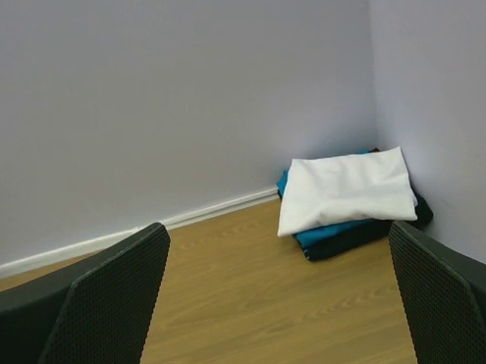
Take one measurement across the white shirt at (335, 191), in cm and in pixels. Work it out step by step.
True span ~ 23.2 cm
Opposite edges: (283, 198), (409, 182)
Span in the image = sqrt((409 - 283)**2 + (198 - 182)**2) = 127 px
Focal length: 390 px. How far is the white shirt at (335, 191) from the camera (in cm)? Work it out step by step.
Depth = focal length * true span / span in the image = 390 * 23.2 / 127 = 71.2 cm
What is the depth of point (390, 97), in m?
0.73
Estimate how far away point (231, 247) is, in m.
0.73
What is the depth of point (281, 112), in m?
0.77
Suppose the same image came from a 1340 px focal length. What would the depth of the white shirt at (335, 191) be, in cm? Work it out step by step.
Depth = focal length * true span / span in the image = 1340 * 23.2 / 127 = 244.8 cm
